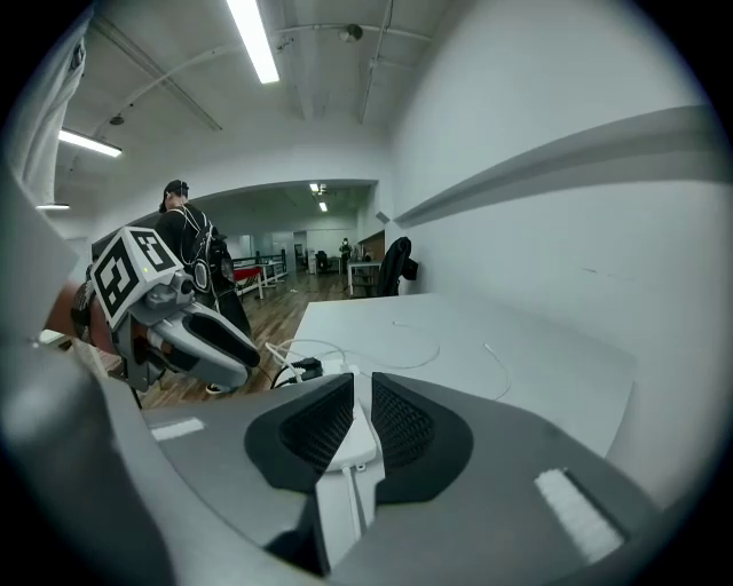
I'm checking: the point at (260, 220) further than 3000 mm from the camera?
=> Yes
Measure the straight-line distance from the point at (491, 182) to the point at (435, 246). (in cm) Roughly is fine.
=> About 90 cm, straight-line.
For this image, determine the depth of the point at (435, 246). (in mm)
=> That's 1723 mm.
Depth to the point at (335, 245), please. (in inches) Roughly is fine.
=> Its depth is about 215 in.
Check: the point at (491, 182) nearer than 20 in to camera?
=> No
